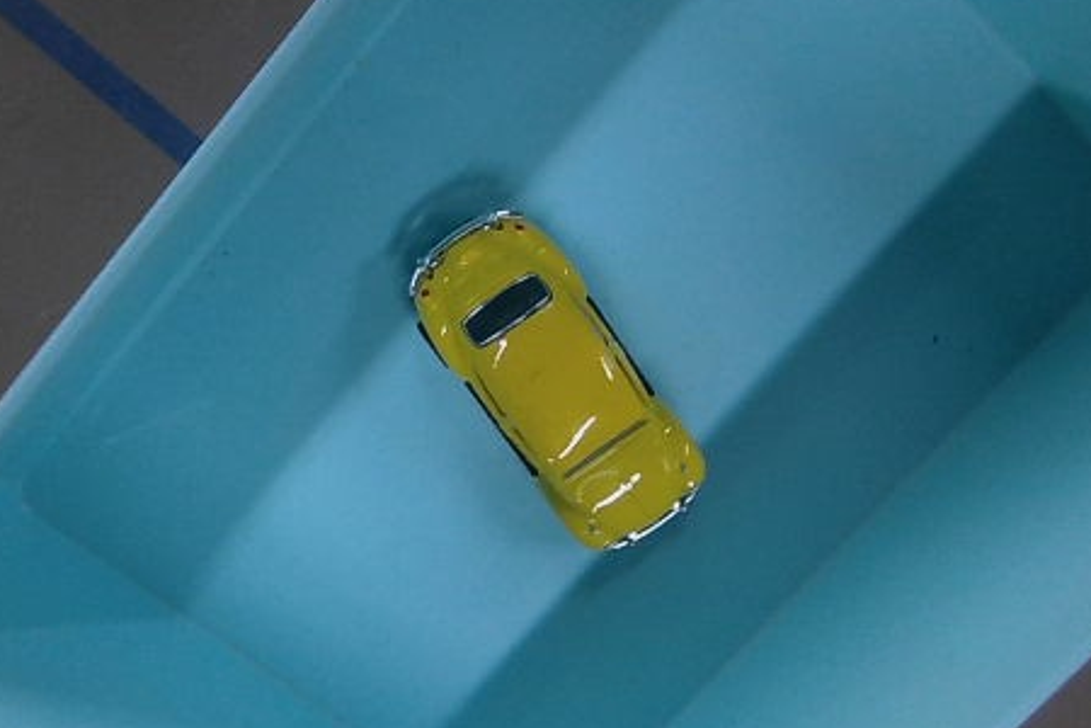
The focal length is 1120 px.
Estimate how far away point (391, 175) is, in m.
0.329
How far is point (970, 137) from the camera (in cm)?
34.0
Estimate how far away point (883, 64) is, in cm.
33.3
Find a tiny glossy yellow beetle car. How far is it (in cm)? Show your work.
Pixel: (510, 319)
Endpoints: (449, 235), (663, 520)
Apparent size = √((663 − 449)² + (520 − 235)²) = 356 px
Actual size ≈ 10.8 cm
Depth = focal length × actual size ÷ apparent size = 1120 × 10.8 ÷ 356 = 34.0 cm
